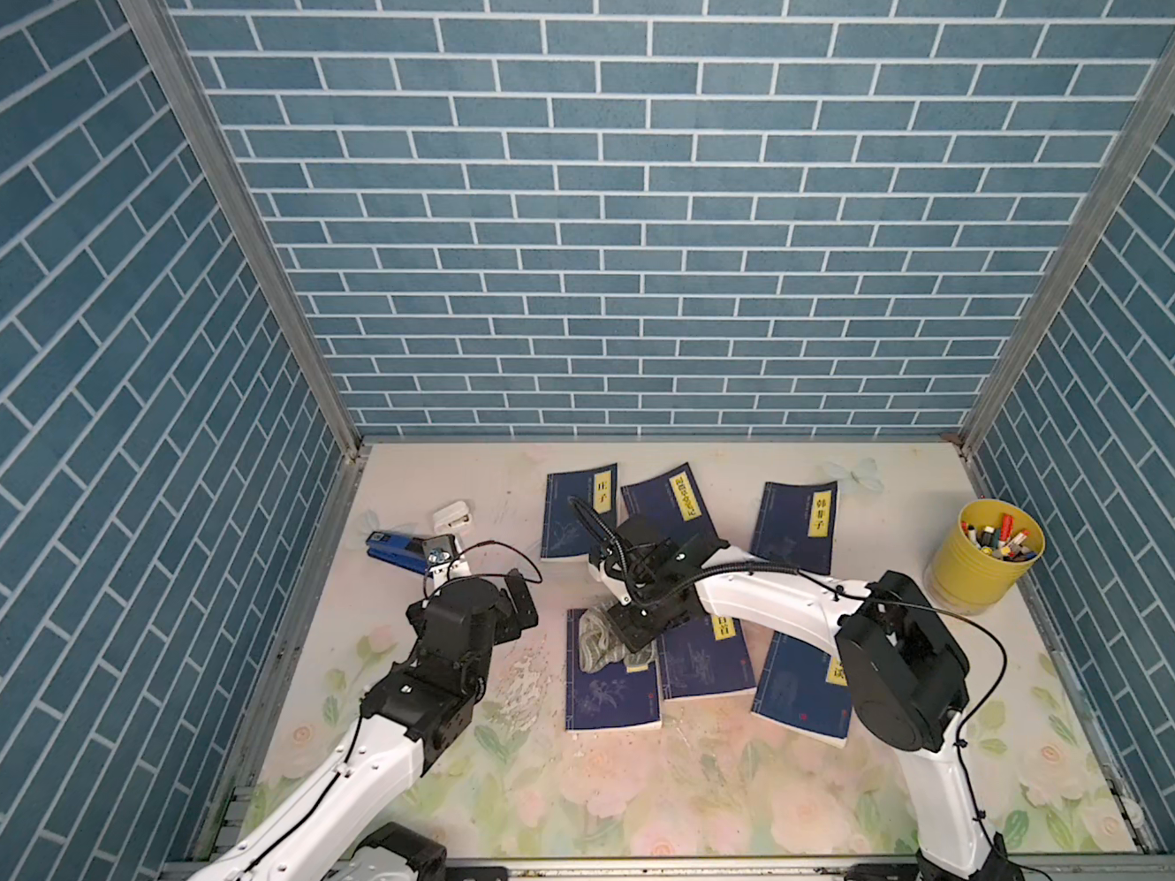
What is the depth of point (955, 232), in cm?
96.1
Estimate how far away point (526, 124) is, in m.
0.84
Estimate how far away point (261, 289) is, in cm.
98.4
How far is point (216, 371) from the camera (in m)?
0.87
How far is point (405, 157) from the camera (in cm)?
87.2
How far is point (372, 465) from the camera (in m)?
1.21
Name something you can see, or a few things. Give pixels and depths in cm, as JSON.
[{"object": "pens in cup", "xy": [1004, 542], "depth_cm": 95.5}]
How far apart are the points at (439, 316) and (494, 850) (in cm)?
79.0
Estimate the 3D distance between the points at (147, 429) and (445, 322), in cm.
45.6
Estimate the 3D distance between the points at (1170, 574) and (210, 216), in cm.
132.2
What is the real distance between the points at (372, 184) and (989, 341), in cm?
100.4
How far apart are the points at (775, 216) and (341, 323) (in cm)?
70.9
